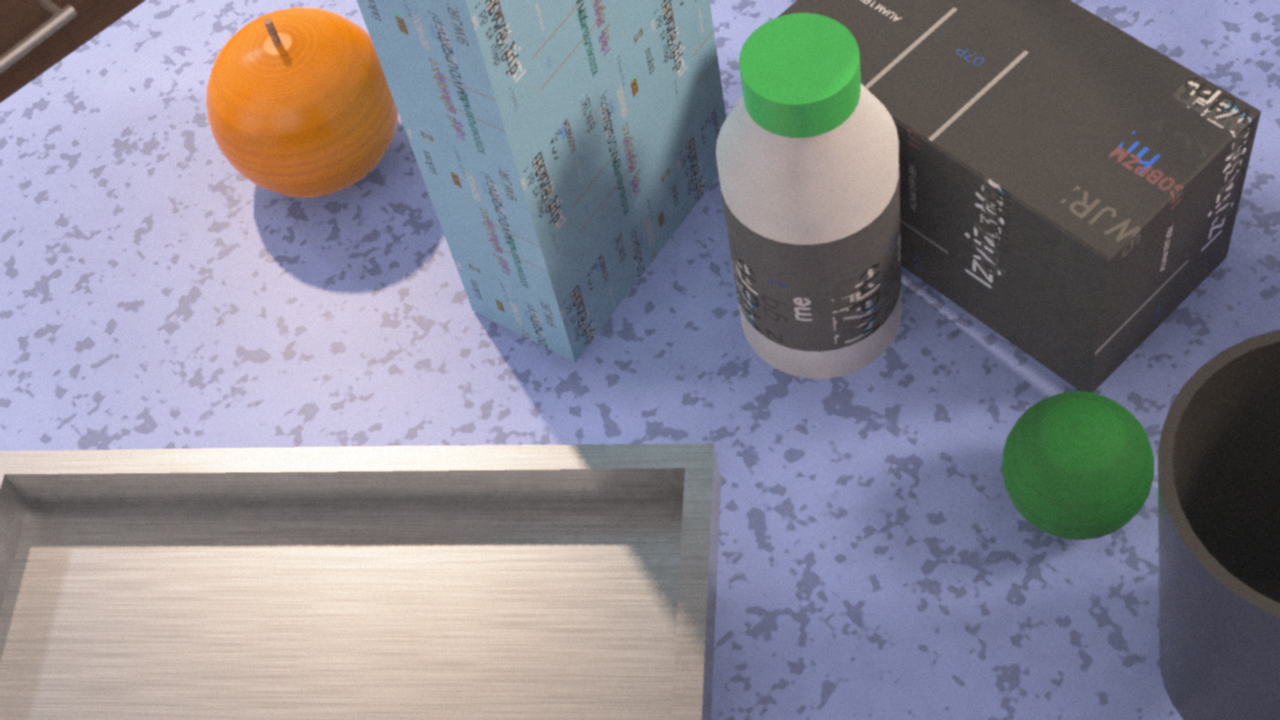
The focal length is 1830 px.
Question: How far away from the viewer does the bottle near [811, 201] sit in centimeters? Don't use digits.
Answer: forty-seven centimetres

Question: The spot at [1140, 32] is further than the ball near [1078, 465] by how much in centimeters? Don't use digits.
Answer: twelve centimetres

Question: The box near [1051, 169] — depth in centimeters? Don't use digits.
Answer: forty-eight centimetres

Question: What depth would a depth sensor at the camera report for the spot at [562, 449] in centimeters? Don't use digits.
Answer: fifty-one centimetres

Question: Please verify whether the lens is less than 20 centimetres from the spot at [1007, 488]. Answer yes or no.
Answer: no

Question: Find the depth of the spot at [783, 426]. Answer in centimeters. Don't use digits.
Answer: fifty-three centimetres

